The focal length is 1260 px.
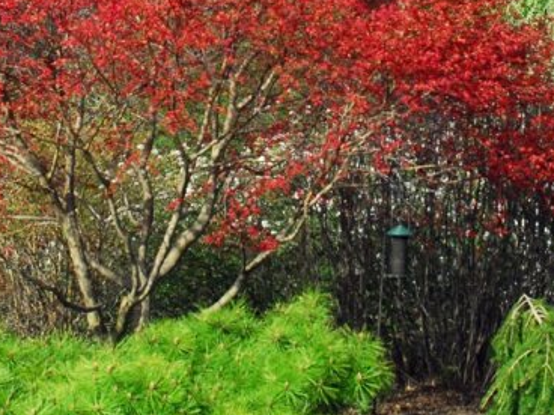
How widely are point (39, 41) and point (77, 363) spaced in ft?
6.42

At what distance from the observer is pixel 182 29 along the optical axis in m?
6.31

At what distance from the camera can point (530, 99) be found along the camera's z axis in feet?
24.3

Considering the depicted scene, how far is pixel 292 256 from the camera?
8.83 metres

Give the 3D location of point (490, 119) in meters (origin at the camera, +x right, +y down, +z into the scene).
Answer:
(1.35, -0.56, 8.01)

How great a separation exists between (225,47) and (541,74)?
214cm

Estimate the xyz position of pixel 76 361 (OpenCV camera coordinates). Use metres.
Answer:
(-0.92, 0.70, 5.76)

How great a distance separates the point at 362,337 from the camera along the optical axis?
6051 millimetres

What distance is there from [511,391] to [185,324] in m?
1.69

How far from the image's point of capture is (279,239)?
7211mm

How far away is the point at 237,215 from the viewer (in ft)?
25.4

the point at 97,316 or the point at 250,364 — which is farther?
the point at 97,316

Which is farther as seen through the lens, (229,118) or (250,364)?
(229,118)

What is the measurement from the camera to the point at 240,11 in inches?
251

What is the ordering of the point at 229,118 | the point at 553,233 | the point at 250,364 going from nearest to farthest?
the point at 250,364 → the point at 229,118 → the point at 553,233

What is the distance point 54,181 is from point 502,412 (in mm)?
2788

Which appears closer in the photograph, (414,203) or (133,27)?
(133,27)

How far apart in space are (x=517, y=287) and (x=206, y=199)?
7.32 feet

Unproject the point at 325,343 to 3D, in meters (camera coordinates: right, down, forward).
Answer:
(0.22, 0.62, 5.82)

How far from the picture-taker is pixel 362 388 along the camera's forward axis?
580 cm

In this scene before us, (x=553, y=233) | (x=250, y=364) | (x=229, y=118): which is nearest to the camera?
(x=250, y=364)

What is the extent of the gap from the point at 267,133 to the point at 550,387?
2.09 meters

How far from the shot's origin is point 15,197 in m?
7.65
